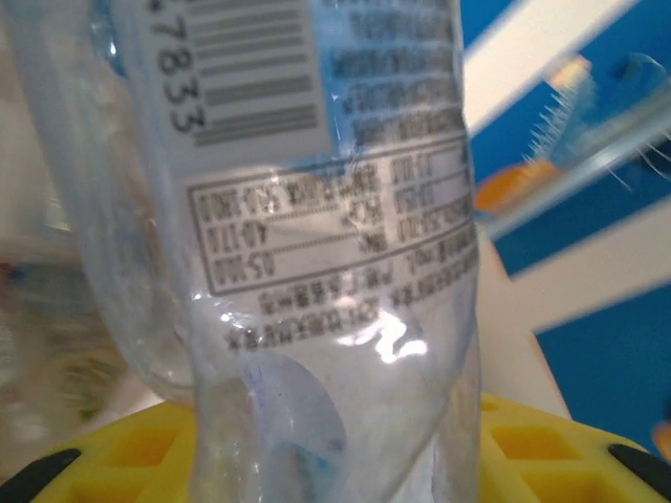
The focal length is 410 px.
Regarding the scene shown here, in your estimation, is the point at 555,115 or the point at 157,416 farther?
the point at 555,115

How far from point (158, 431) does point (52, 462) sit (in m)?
0.015

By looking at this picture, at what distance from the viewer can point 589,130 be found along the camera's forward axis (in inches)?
26.75

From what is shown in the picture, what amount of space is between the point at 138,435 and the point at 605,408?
0.820 metres

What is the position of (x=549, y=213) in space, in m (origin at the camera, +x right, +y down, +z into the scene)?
(0.413, -0.073, 0.791)

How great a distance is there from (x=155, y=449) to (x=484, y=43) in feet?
1.713

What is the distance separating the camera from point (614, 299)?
0.694 m

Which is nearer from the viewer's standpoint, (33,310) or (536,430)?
(536,430)

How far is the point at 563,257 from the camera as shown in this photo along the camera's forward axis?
0.765 m

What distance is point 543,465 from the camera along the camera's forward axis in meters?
0.058

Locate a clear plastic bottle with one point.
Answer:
(315, 272)

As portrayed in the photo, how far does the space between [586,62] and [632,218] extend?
0.982 feet

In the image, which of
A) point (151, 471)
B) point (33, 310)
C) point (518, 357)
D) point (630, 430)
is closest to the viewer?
point (151, 471)

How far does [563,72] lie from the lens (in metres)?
0.542

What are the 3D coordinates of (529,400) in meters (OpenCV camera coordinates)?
(0.370, 0.286, 0.781)

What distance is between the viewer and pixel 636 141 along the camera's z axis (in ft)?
2.244

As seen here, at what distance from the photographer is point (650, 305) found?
656mm

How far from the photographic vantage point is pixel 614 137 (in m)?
0.693
